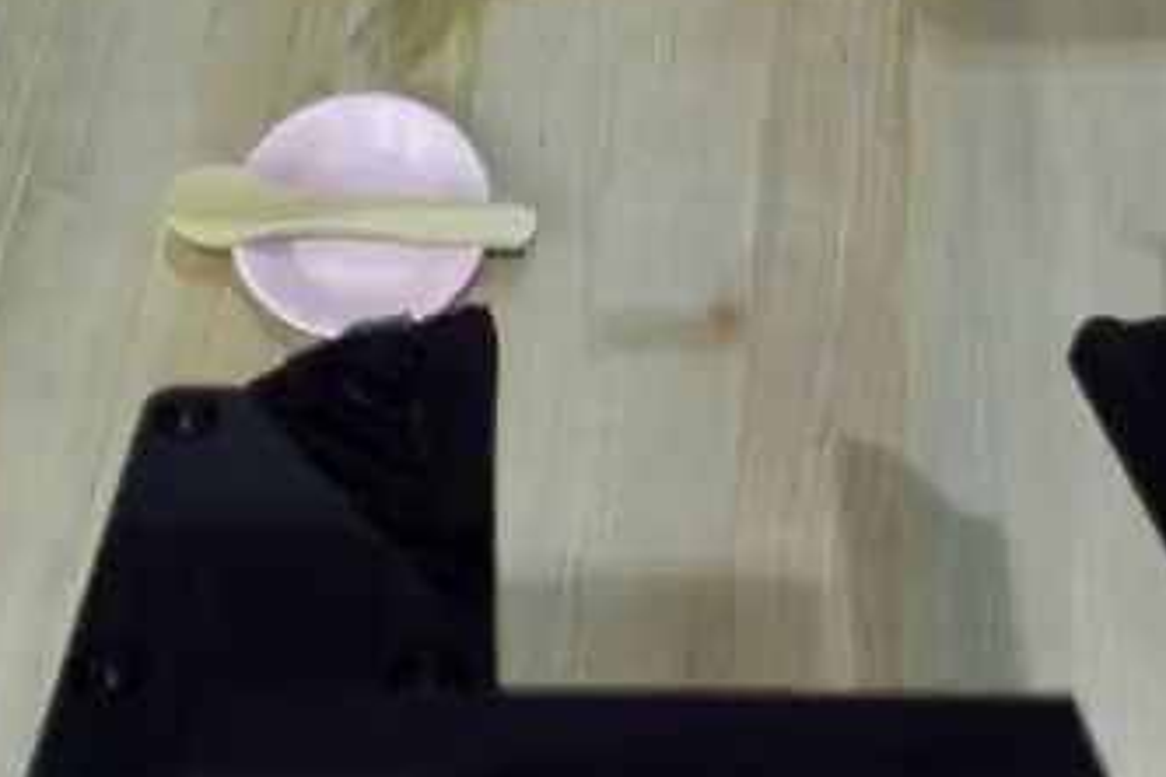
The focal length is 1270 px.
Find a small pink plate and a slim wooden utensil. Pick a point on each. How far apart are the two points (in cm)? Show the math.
Small pink plate: pixel (365, 141), depth ≈ 39.5 cm
Slim wooden utensil: pixel (355, 222), depth ≈ 37.8 cm
Gap in the image plane ≈ 2.5 cm
Depth gap = 39.5 − 37.8 = 1.7 cm
Straight-line distance = √(gap in the image plane² + depth gap²) = √(2.5² + 1.7²) = 3.0 cm
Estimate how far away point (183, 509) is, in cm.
12.4
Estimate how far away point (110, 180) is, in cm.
40.4
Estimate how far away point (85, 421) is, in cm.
37.6
